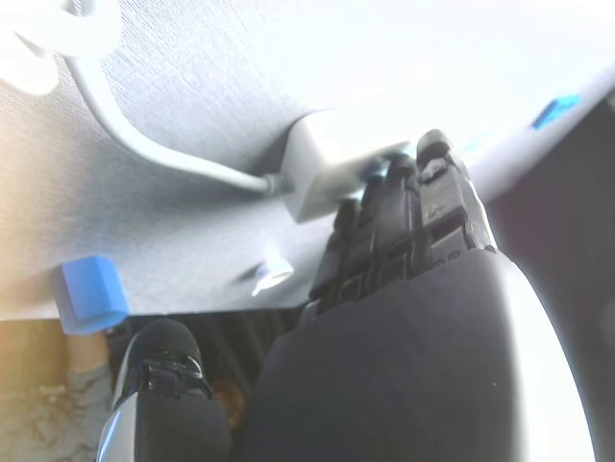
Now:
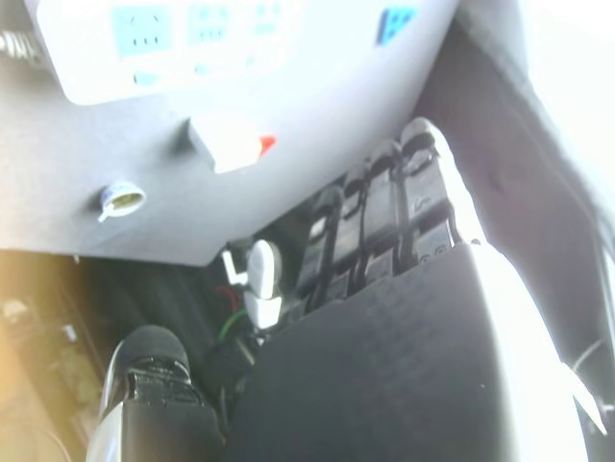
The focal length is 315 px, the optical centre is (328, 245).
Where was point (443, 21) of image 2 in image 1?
[597, 101]
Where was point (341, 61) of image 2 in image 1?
[495, 146]
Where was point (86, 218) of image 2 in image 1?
[234, 285]
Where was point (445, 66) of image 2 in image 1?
[581, 138]
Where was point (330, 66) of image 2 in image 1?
[482, 151]
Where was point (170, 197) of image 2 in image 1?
[301, 263]
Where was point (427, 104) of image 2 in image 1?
[549, 170]
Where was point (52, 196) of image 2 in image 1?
[220, 274]
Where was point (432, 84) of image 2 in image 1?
[561, 152]
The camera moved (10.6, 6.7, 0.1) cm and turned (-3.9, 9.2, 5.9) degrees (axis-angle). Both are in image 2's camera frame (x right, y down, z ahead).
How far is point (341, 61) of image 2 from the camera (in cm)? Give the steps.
Match in image 1: (495, 146)
Lens distortion: small
Without the rotation = (495, 146) rotated by (3.9, -9.2, -5.9) degrees = (427, 116)
Shift in x = 427 - 341 = 86 px
Pixels from centre = 427 - 328 = 99 px
Depth = (focal length · move right - pixels from centre · move ahead) / shift = (315 · 10.6 - 99 · 0.1) / 86 = (3339 - 9.9) / 86 = 3329.1 / 86 = 38.7 cm
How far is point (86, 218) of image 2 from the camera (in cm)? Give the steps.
Match in image 1: (234, 285)
Lens distortion: small
Without the rotation = (234, 285) rotated by (3.9, -9.2, -5.9) degrees = (181, 278)
Shift in x = 181 - 86 = 95 px
Pixels from centre = 181 - 328 = -147 px
Depth = (focal length · move right - pixels from centre · move ahead) / shift = (315 · 10.6 - (-147) · 0.1) / 95 = (3339 - (-14.7)) / 95 = 3353.7 / 95 = 35.3 cm
